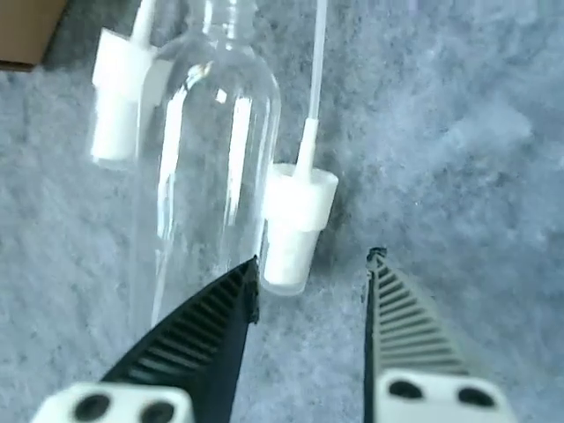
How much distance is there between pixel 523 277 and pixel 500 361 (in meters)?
0.04

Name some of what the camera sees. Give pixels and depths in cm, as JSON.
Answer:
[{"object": "cardboard box", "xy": [26, 36], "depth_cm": 13.8}]

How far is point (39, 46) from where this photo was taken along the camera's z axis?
14.7 cm

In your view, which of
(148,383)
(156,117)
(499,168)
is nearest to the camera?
(148,383)

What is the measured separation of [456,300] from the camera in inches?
5.73

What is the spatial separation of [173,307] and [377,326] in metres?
0.11

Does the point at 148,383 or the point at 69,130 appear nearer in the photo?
the point at 148,383

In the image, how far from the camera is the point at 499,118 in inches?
4.97

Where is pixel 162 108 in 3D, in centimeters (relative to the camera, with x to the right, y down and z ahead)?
(-4.4, -3.9, 14.9)

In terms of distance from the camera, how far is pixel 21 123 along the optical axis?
6.50 inches

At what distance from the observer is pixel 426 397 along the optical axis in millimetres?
73

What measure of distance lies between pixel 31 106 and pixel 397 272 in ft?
0.51

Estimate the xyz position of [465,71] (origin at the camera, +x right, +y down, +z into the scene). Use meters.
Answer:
(0.058, -0.044, 0.125)

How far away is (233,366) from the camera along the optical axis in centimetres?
10.4

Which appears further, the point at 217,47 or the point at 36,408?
the point at 36,408

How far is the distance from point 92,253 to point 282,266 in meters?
0.09

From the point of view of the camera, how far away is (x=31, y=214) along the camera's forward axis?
0.582 ft

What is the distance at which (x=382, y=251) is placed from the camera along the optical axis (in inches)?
5.72
